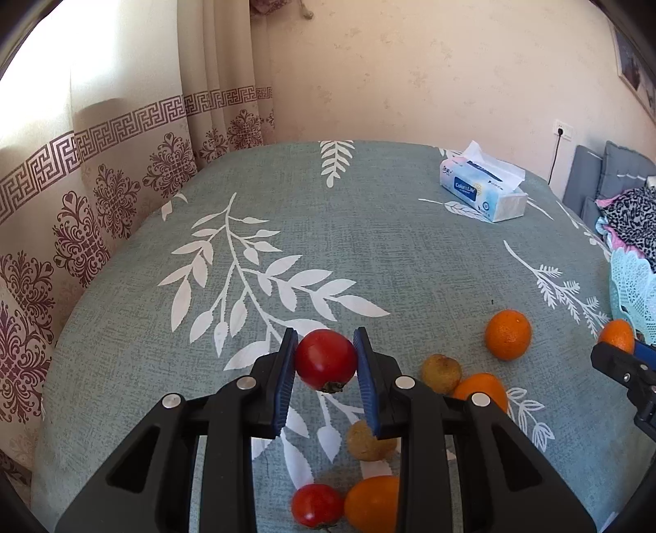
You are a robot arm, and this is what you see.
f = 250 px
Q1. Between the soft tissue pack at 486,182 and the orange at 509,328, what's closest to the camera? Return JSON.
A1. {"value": "orange"}

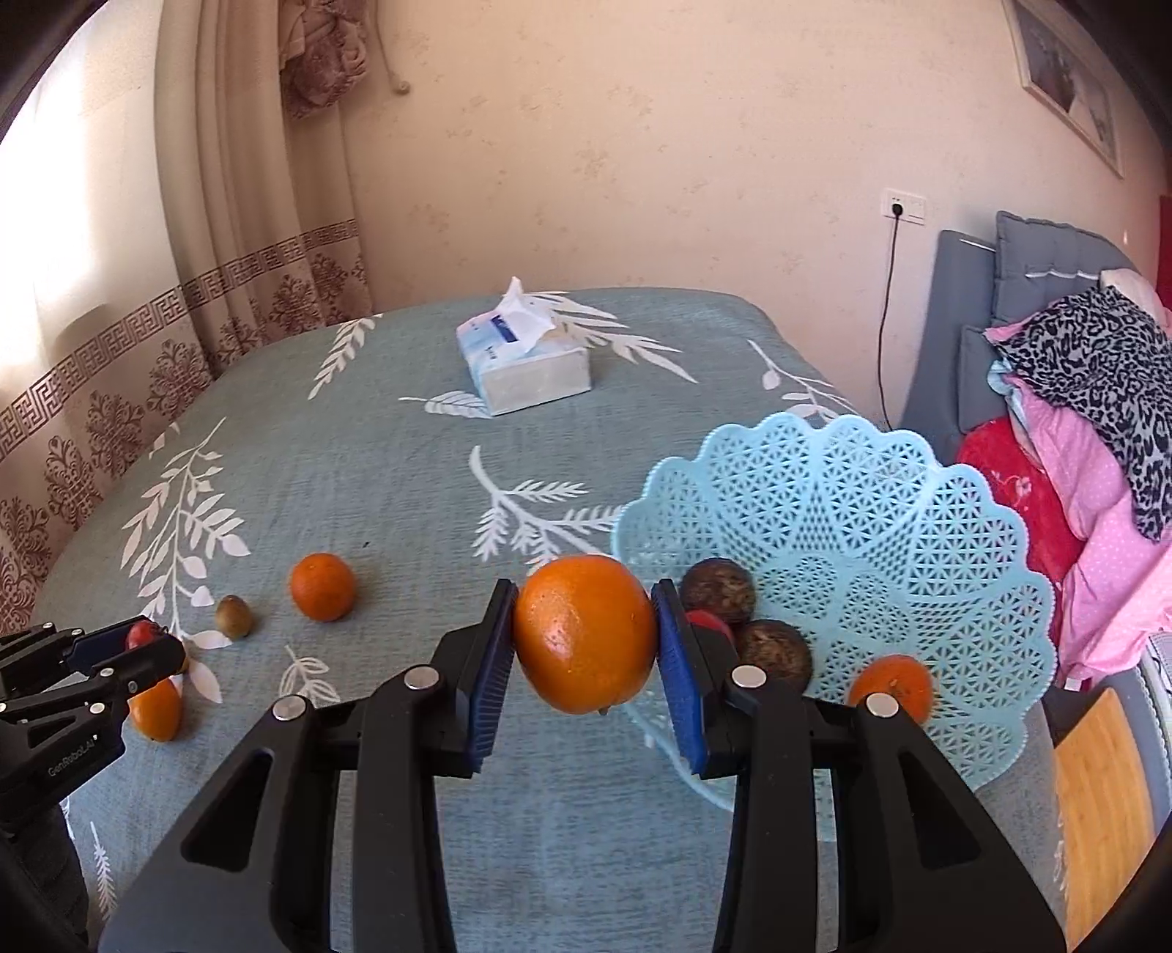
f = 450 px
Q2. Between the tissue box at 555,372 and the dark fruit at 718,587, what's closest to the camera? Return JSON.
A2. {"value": "dark fruit"}

